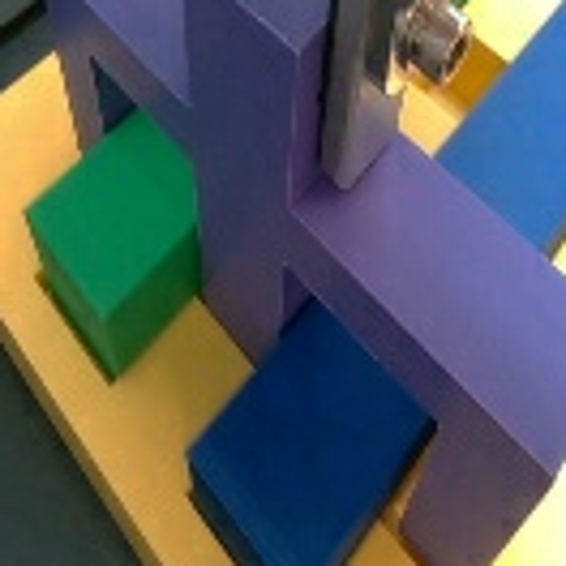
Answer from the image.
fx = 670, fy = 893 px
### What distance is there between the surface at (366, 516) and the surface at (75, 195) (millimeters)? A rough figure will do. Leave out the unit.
103

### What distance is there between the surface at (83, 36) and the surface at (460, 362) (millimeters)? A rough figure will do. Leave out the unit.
117

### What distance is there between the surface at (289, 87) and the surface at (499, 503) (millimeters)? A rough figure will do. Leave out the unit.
76

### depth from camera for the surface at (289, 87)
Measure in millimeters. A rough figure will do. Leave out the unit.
120

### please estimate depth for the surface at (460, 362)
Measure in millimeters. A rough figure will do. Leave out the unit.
131

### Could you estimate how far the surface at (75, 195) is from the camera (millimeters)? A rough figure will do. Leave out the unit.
189

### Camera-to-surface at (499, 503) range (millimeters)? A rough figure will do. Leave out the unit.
140

